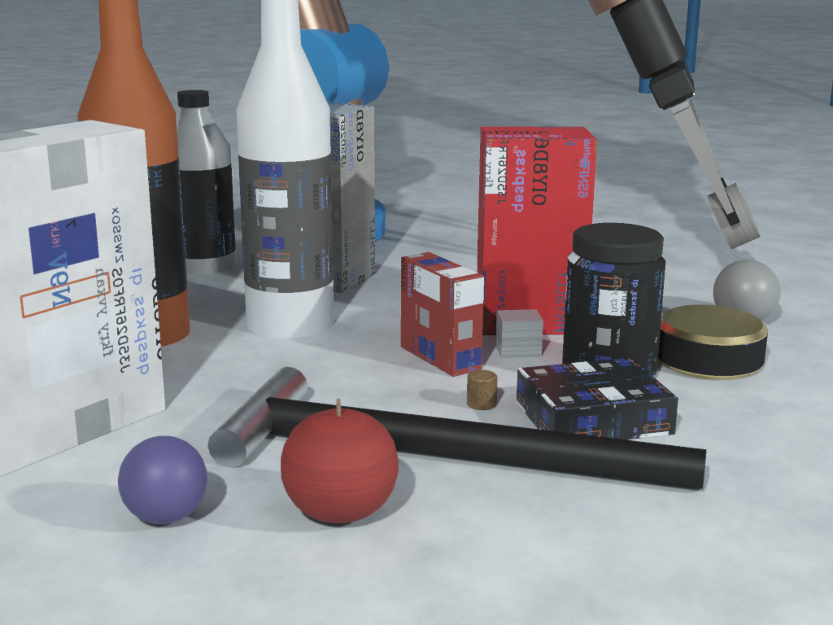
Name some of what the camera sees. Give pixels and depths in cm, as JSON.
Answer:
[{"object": "hammer", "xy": [460, 439], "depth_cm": 71.2}, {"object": "ball", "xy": [162, 479], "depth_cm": 61.9}]

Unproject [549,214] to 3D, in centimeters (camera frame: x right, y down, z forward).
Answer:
(10.9, -8.0, 91.2)

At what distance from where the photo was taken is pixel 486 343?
92.8cm

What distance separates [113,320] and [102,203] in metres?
0.080

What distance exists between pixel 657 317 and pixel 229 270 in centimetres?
46.8

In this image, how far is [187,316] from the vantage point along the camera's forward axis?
93.8 centimetres

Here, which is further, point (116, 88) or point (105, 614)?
point (116, 88)

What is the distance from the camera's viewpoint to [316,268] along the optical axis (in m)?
0.926

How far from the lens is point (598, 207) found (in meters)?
1.373

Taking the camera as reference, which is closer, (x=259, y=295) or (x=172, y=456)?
(x=172, y=456)

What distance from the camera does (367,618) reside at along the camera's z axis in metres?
0.560

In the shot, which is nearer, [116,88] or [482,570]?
[482,570]

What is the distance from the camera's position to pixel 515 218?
0.912 meters

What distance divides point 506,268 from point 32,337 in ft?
1.291

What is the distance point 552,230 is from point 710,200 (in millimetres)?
179

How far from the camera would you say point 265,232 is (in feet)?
2.979

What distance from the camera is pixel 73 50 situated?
3019 mm

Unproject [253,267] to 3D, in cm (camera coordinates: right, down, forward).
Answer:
(-13.6, -3.8, 92.6)
